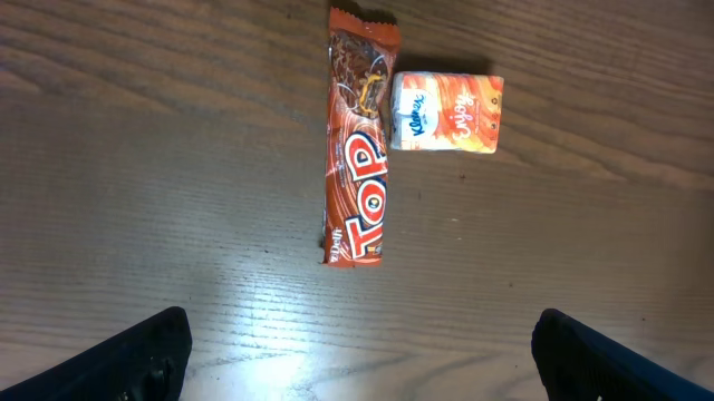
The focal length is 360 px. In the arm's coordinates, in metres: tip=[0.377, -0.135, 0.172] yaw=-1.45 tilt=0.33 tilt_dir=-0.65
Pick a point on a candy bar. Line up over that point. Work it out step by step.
Candy bar: at (356, 168)
Spot straight below the gripper: (301, 193)
Error right in the image ≈ 0.036 m
Error up in the image ≈ 0.022 m
Image right, in the arm's axes = (cos(yaw), sin(yaw)) = (cos(-1.45), sin(-1.45)) = (0.121, -0.993)
Image up, in the arm's axes = (-sin(yaw), cos(yaw)) = (0.993, 0.121)
Move = error right × image right + error up × image up = 0.036 × (0.121, -0.993) + 0.022 × (0.993, 0.121) = (0.026, -0.033) m
Target = tip + move = (0.377, -0.135) + (0.026, -0.033) = (0.403, -0.168) m
Distance to move = √(0.026² + (-0.033)²) = 0.042 m
Lined up before moving (within 0.02 m)? 0.042 ≥ 0.02, so no
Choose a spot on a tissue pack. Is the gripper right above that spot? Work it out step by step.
Tissue pack: at (446, 113)
Spot straight below the gripper: (301, 193)
Error right in the image ≈ 0.094 m
Error up in the image ≈ 0.060 m
Image right, in the arm's axes = (cos(yaw), sin(yaw)) = (cos(-1.45), sin(-1.45)) = (0.121, -0.993)
Image up, in the arm's axes = (-sin(yaw), cos(yaw)) = (0.993, 0.121)
Move = error right × image right + error up × image up = 0.094 × (0.121, -0.993) + 0.060 × (0.993, 0.121) = (0.071, -0.086) m
Target = tip + move = (0.377, -0.135) + (0.071, -0.086) = (0.448, -0.221) m
Distance to move = √(0.071² + (-0.086)²) = 0.112 m
Lined up (within 0.02 m)? 0.112 ≥ 0.02, so no
